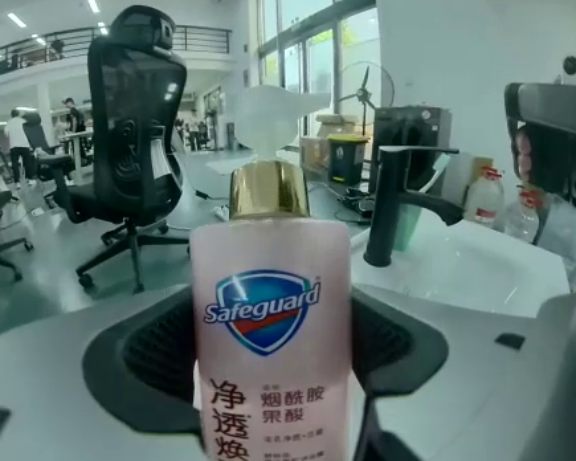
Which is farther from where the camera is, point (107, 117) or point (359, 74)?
point (359, 74)

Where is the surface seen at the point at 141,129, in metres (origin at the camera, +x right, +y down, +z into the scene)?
(-0.624, -0.406, 0.652)

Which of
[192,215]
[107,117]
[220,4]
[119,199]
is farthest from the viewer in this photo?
[220,4]

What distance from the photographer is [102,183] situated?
24.50 inches

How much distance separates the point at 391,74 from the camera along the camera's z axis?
2210 millimetres

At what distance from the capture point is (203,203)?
6.662ft

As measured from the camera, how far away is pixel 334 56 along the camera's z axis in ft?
9.745

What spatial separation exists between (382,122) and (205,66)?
5.514 meters

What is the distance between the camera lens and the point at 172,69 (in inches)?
24.48

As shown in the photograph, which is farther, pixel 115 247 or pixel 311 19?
pixel 311 19

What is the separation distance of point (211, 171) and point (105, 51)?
117.93 inches

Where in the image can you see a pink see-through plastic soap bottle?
[273, 342]

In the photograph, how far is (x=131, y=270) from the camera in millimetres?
1047

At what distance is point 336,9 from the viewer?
7.685 feet

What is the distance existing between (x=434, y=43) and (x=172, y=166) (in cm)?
326.1

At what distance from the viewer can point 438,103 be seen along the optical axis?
1961mm

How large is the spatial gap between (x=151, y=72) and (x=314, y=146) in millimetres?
2772

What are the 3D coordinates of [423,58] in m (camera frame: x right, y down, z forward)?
(1.856, -2.125, 1.786)
